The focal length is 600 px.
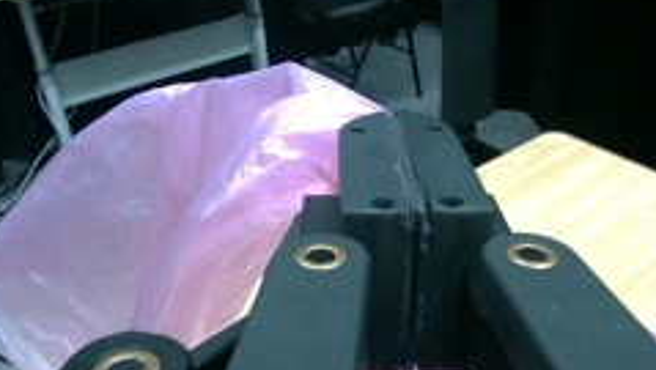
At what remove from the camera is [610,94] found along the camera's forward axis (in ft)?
4.80

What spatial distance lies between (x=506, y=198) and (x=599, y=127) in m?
0.97

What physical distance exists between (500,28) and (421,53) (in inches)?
37.91

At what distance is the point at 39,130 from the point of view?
2107 mm

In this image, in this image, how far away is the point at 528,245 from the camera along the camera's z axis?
7.7cm

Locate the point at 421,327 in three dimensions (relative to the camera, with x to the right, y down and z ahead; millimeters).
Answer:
(14, 21, 89)

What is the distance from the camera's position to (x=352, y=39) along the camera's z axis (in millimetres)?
2673

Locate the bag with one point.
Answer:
[171,209]

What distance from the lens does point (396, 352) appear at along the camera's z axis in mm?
89

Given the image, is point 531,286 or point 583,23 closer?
point 531,286

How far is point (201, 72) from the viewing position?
7.954 feet

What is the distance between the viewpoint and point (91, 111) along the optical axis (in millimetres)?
2273

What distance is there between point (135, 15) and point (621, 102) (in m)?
1.63

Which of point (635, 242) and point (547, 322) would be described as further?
point (635, 242)

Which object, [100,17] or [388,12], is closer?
[100,17]

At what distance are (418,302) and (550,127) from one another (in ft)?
5.62

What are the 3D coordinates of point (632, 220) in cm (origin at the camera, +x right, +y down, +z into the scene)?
(33.9, 4.0, 65.6)

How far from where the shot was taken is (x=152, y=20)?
217.3 cm
